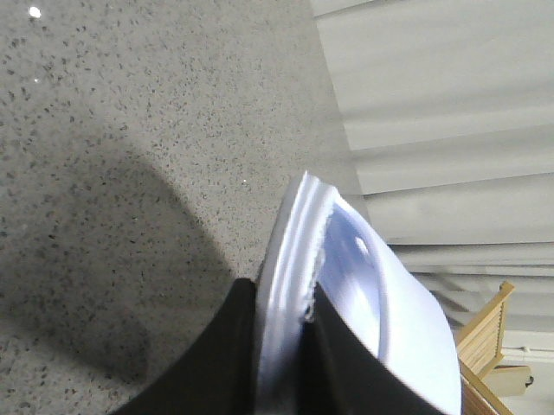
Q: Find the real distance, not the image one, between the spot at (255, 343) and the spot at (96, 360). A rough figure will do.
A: 5 in.
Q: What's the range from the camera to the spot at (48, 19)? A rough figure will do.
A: 7 in.
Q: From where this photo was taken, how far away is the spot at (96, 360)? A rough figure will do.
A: 8 in.
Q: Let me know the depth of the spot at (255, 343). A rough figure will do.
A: 4 in.
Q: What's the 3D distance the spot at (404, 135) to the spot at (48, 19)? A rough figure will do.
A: 24 in.
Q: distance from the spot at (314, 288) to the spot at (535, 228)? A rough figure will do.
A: 35 in.
